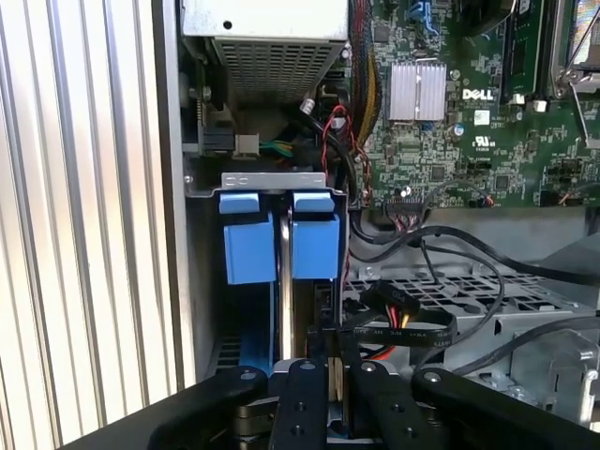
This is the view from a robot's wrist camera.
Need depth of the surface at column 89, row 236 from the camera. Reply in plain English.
Approximately 304 millimetres.

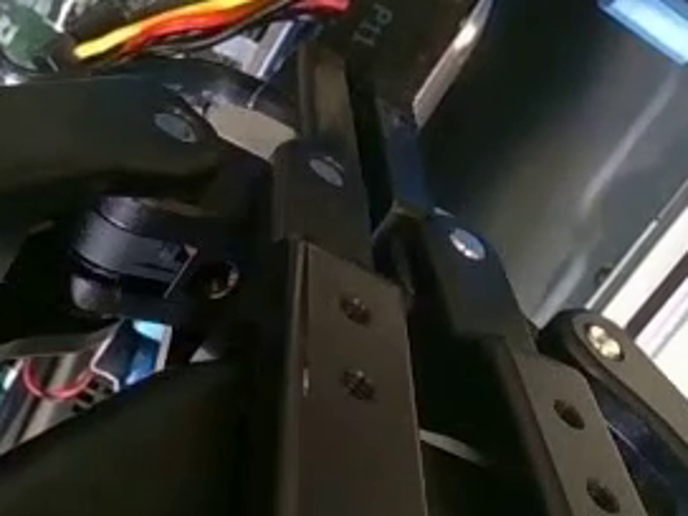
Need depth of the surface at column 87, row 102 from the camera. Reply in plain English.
Approximately 107 millimetres.

